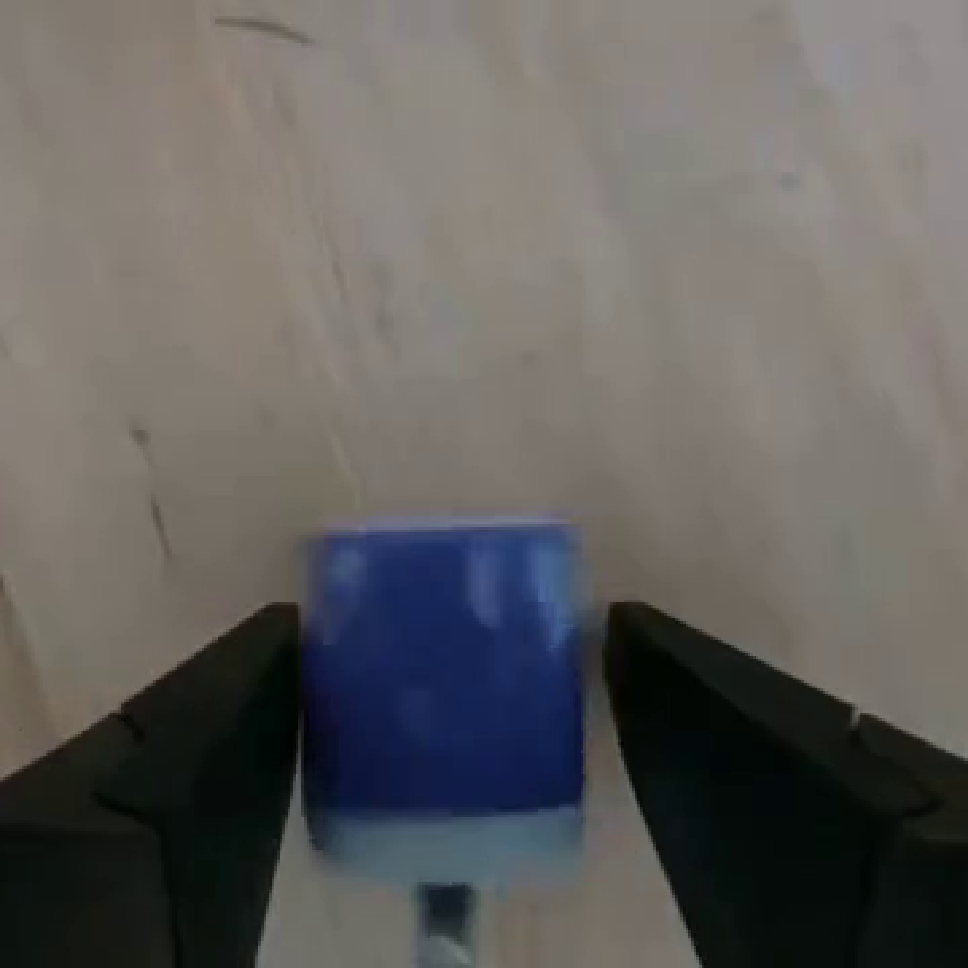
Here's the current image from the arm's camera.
- I'm curious how wide the small blue round roll is. Answer in a sentence.
- I'd estimate 3 cm.
- Need depth of the small blue round roll from the camera. Tell me briefly.
- Looks like 8 cm.
